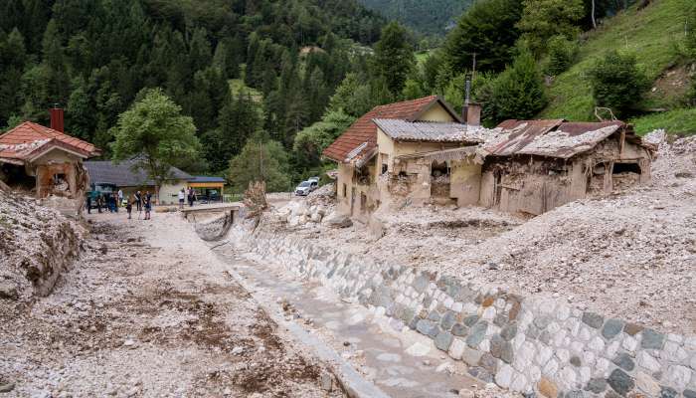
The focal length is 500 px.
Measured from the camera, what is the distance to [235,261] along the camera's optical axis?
21.8m

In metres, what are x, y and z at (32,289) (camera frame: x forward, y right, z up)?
(10.02, -6.38, -1.82)

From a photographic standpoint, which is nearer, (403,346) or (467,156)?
(403,346)

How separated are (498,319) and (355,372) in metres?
2.95

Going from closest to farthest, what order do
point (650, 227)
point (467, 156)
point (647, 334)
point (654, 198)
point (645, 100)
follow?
point (647, 334)
point (650, 227)
point (654, 198)
point (467, 156)
point (645, 100)

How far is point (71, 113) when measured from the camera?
79.1m

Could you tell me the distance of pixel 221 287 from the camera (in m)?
15.2

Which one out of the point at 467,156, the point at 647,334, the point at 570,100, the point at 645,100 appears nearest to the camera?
the point at 647,334

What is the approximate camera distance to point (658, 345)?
6973 mm

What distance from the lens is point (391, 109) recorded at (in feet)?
78.9

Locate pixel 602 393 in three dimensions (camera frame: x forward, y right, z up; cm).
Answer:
(725, 372, -284)

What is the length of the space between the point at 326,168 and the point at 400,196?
35794 millimetres

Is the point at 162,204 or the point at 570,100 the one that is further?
the point at 162,204

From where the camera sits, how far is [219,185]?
59.2 metres

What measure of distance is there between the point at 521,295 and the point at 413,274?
141 inches

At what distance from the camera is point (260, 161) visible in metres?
53.8

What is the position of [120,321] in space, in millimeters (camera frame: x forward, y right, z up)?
(10859, -4981, -2692)

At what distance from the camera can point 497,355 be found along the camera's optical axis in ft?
30.1

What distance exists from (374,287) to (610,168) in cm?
800

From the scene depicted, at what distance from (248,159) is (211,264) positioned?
3811 centimetres

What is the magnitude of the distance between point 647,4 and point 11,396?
2256 inches

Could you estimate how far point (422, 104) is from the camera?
21219 millimetres

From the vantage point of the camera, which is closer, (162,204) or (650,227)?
(650,227)
